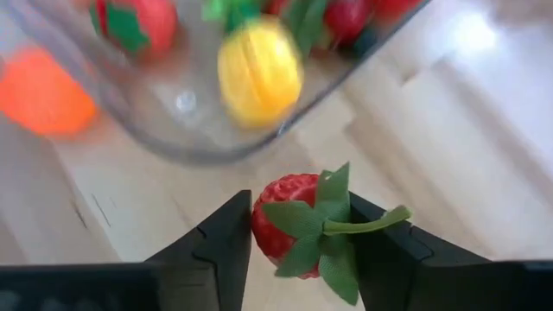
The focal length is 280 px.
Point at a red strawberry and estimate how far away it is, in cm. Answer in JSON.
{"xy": [285, 226], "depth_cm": 8.6}
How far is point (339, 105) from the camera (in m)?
0.190
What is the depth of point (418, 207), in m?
0.180
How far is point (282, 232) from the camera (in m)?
0.086
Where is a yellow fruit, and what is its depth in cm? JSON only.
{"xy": [258, 71], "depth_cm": 14.1}
